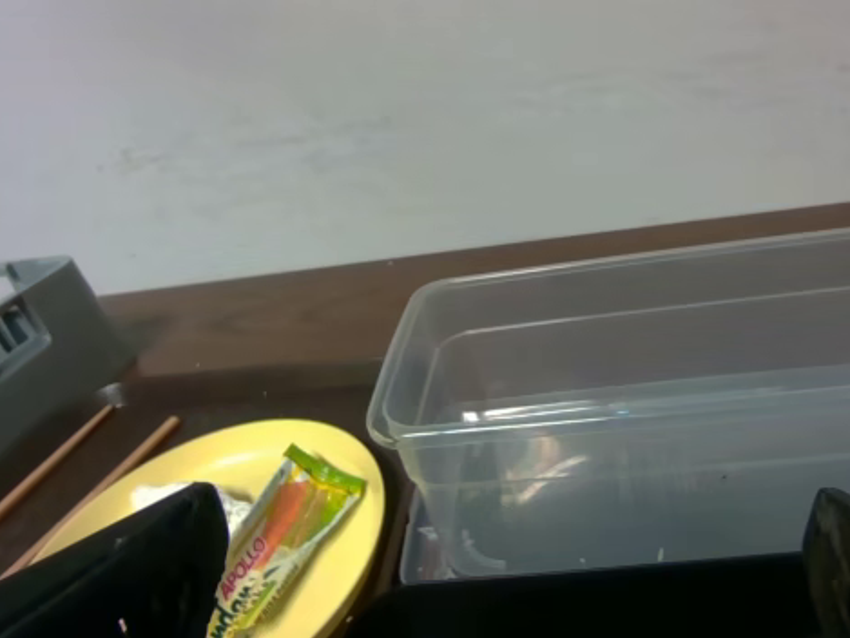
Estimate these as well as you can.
Prompt: Starting at the middle of the photo, does the path to the yellow plate @ (232, 459) head away from or towards the left border?
A: towards B: away from
Response: A: towards

Prompt: Is 'go left' good advice for getting the gripper to the chopstick @ (8, 504), judging by the camera view?
A: no B: yes
Response: B: yes

Prompt: If the hand sits mid-frame, which side of it, right or left, has more room to spare because of the chopstick @ (8, 504)?
A: left B: right
Response: B: right

